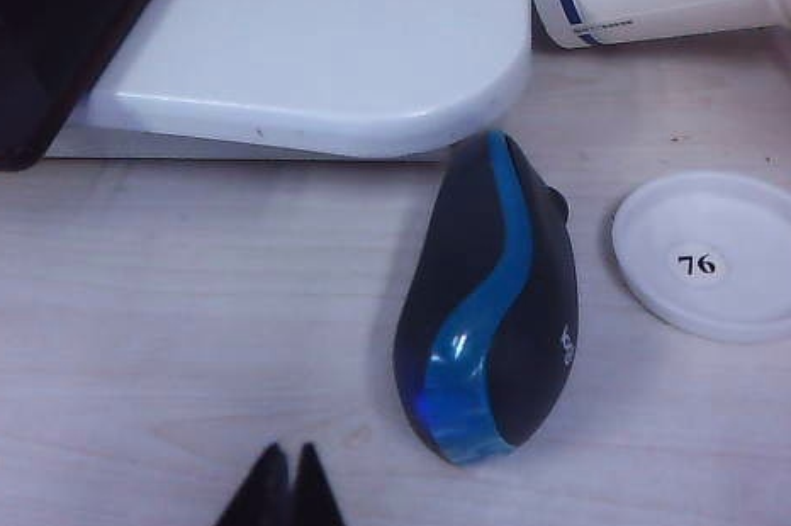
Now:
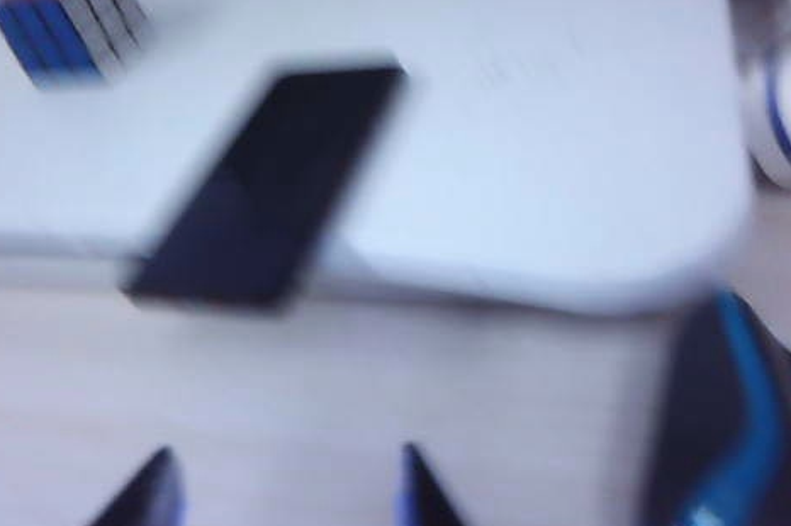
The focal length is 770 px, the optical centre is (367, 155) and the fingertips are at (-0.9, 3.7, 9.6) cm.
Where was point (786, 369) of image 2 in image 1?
[545, 199]
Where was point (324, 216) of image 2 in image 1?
[90, 64]
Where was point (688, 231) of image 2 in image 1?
[468, 79]
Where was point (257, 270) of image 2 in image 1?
[9, 121]
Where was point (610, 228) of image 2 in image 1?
[393, 74]
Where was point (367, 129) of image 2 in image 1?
out of view
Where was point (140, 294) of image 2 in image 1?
out of view
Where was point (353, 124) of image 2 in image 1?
out of view
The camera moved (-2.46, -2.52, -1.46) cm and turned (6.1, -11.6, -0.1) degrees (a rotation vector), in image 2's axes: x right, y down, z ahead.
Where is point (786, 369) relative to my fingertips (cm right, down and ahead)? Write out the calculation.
Match in image 1: (545, 199)
Lens distortion: small
With the camera's turn undone = (545, 199) rotated by (-6.1, 11.6, 0.1) degrees = (723, 289)
Parallax in y = 289 - 369 = -80 px
Pixels from centre = 289 - 155 = 134 px
Depth = (focal length * move down - pixels from centre * move ahead) / parallax = (770 * (-2.52) - 134 * (-1.46)) / (-80) = (-1940.4 - (-195.64)) / (-80) = -1744.76 / (-80) = 21.8 cm
Right of the camera = (x - centre x) * depth / focal length = (786 - 367) * 21.8 / 770 = 11.9 cm
Down from the camera = (y - centre y) * depth / focal length = (369 - 155) * 21.8 / 770 = 6.1 cm
Offset = (right, down, depth) - fingertips = (11.9, 6.1, 21.8) - (-0.9, 3.7, 9.6) = (12.8, 2.4, 12.2) cm
Between the fingers? no
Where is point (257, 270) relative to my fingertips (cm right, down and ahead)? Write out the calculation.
Match in image 1: (9, 121)
Lens distortion: small
With the camera's turn undone = (9, 121) rotated by (-6.1, 11.6, 0.1) degrees = (184, 202)
Parallax in x = 184 - 257 = -73 px
Pixels from centre = 184 - 367 = -183 px
Depth = (focal length * move right - pixels from centre * move ahead) / parallax = (770 * (-2.46) - (-183) * (-1.46)) / (-73) = (-1894.2 - 267.18) / (-73) = -2161.38 / (-73) = 29.6 cm
Right of the camera = (x - centre x) * depth / focal length = (257 - 367) * 29.6 / 770 = -4.2 cm
Down from the camera = (y - centre y) * depth / focal length = (270 - 155) * 29.6 / 770 = 4.4 cm
Offset = (right, down, depth) - fingertips = (-4.2, 4.4, 29.6) - (-0.9, 3.7, 9.6) = (-3.3, 0.7, 20.0) cm
Between the fingers? no
